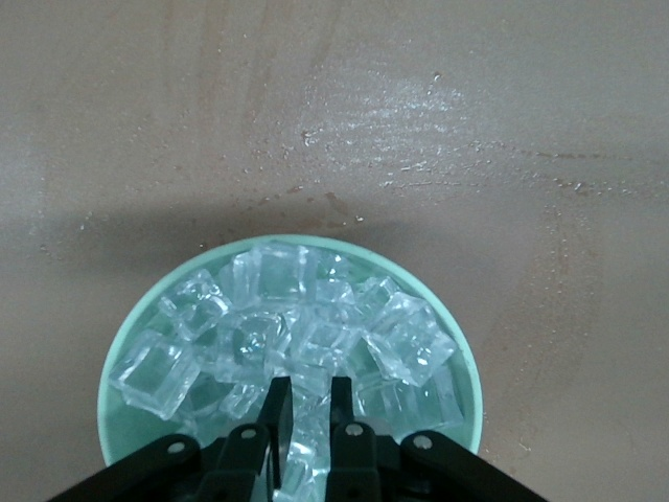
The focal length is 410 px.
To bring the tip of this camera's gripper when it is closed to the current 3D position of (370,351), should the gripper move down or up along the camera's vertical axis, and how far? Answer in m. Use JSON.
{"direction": "up", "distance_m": 0.022}

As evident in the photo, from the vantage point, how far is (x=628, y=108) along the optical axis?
18.0cm

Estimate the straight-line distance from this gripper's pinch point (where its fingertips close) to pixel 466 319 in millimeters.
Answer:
83

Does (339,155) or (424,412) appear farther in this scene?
(339,155)

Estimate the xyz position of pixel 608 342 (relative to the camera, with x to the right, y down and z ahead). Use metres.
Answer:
(0.134, 0.044, 0.197)

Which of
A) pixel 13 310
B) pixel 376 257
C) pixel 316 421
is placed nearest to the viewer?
pixel 376 257

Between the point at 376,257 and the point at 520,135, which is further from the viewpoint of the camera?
the point at 520,135

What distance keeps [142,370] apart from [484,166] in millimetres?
162

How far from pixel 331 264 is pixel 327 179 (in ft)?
0.170

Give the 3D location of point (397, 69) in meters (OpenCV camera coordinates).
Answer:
(0.026, -0.079, 0.174)

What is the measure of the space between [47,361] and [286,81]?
0.171 m

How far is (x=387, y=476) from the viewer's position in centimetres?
10.6

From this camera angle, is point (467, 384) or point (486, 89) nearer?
point (467, 384)

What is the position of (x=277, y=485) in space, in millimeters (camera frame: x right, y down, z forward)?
(-19, 76, 132)

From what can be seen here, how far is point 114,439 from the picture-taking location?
0.464 ft

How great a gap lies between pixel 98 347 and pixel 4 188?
0.268 ft

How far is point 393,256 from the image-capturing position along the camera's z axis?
0.187 meters

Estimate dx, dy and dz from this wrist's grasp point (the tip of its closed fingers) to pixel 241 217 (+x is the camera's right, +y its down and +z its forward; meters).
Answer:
(-0.032, -0.076, 0.018)

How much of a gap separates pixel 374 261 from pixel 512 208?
0.289ft

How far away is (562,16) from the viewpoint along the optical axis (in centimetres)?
17.3

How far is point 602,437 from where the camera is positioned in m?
0.205

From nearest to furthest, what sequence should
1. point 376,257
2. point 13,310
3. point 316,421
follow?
1. point 376,257
2. point 316,421
3. point 13,310

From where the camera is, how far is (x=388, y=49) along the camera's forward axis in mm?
173

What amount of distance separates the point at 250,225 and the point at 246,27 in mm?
84

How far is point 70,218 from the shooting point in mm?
180

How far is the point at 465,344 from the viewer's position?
13.6 centimetres

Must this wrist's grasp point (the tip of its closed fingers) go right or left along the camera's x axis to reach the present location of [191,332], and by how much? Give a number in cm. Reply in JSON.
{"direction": "left", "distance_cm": 4.2}
